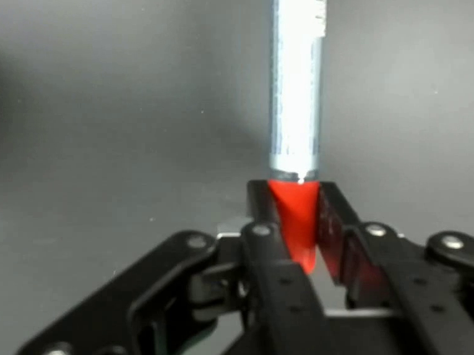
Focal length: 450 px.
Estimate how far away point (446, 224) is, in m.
0.260
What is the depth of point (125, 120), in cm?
25.6
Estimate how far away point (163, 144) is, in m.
0.258
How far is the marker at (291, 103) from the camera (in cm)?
14.7
